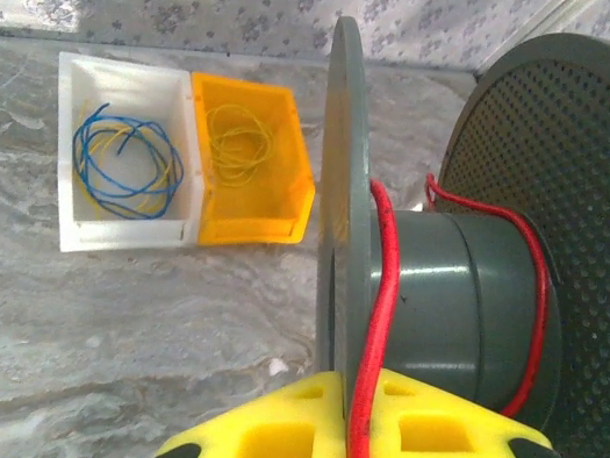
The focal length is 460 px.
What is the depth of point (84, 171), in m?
0.438
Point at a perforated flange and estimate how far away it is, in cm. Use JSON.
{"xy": [573, 137], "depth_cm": 12.8}
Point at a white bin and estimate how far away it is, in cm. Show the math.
Location: (136, 91)
Endpoints: (126, 63), (133, 248)
Size in pixels = sqrt((133 - 126)^2 + (248 - 63)^2) = 185 px
Actual size: about 18.6 cm
Depth = focal length * actual size / size in pixels = 460 * 18.6 / 185 = 46.2 cm
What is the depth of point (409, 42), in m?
0.792
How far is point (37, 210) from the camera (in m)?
0.432
